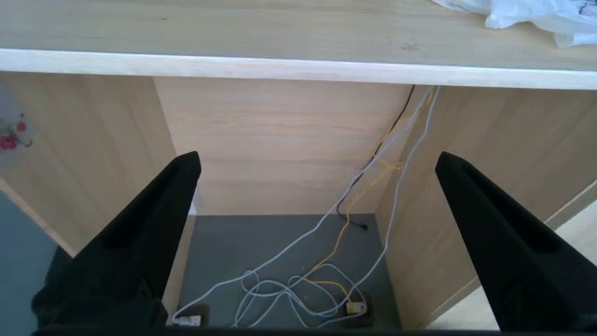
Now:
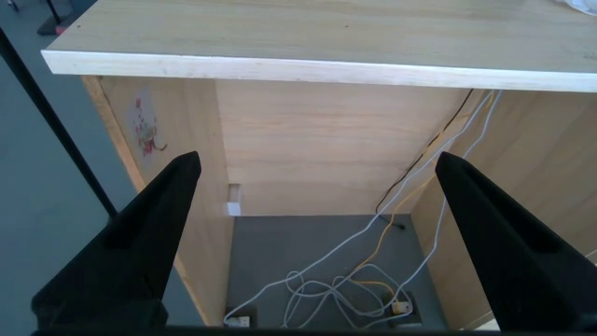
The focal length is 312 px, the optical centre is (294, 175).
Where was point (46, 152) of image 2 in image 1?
hidden
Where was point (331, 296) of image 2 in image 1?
[285, 295]
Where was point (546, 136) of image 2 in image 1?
[475, 134]
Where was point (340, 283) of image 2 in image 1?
[295, 282]
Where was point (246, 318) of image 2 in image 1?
[198, 317]
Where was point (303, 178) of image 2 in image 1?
[258, 177]
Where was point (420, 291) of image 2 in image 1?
[375, 291]
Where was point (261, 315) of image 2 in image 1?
[213, 314]
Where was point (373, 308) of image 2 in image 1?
[326, 308]
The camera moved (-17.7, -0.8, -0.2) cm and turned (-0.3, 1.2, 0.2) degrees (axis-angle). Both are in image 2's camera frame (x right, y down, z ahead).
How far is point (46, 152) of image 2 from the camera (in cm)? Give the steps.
In image 1: hidden, so can't triangulate
Estimated depth ≈ 138.8 cm
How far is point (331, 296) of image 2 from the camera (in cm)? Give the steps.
In image 1: (285, 295)
Lens distortion: small
Corrected for the turn = (285, 295) rotated by (0.3, -1.2, -0.2) degrees = (279, 293)
Parallax in x = 279 − 331 = -52 px
Pixels from centre = 279 − 294 = -15 px
Depth = (focal length × move right − pixels from centre × move ahead) ÷ parallax = (312 × (-17.7) − (-15) × (-0.2)) ÷ (-52) = (-5522.4 − 3) ÷ (-52) = -5525.4 ÷ (-52) = 106.3 cm
